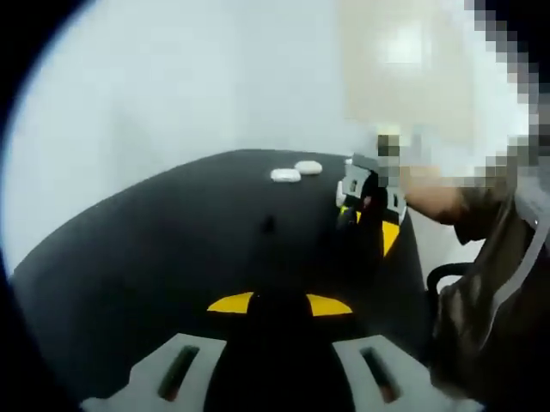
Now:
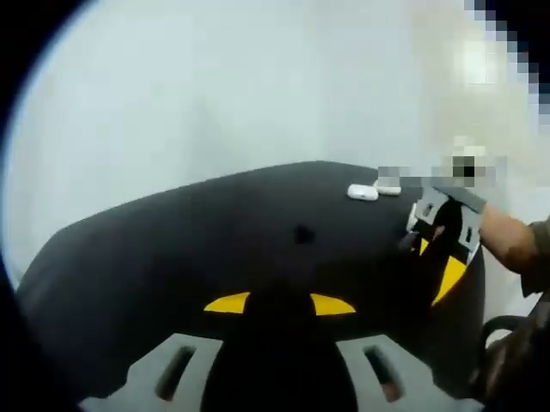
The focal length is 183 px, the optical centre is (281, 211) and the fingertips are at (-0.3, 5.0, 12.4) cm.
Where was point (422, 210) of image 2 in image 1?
[348, 187]
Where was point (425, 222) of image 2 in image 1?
[354, 197]
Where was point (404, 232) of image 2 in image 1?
[336, 207]
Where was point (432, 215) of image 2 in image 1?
[359, 190]
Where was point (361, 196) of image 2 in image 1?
[285, 178]
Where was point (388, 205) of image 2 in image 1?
[314, 185]
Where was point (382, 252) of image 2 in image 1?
[323, 229]
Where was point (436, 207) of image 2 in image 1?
[361, 182]
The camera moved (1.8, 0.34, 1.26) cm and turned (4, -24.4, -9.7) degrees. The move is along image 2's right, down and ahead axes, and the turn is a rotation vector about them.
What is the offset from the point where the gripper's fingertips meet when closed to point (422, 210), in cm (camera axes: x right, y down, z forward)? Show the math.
Match in image 1: (348, 187)
Lens distortion: too large to triangulate
Depth ~ 14.5 cm
Right of the camera ~ 14.4 cm
Down from the camera ~ 0.0 cm
From the fingertips = (right, down, depth) - fingertips = (14.4, 0.0, 14.5) - (-0.3, 5.0, 12.4) = (14.7, -5.0, 2.1) cm
Is that point where the fingertips would close? no
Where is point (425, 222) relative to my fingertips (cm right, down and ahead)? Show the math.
Match in image 1: (354, 197)
Lens distortion: too large to triangulate
Depth ~ 13.3 cm
Right of the camera ~ 13.8 cm
Down from the camera ~ 1.1 cm
From the fingertips = (right, down, depth) - fingertips = (13.8, 1.1, 13.3) - (-0.3, 5.0, 12.4) = (14.1, -3.9, 0.9) cm
Is that point where the fingertips would close? no
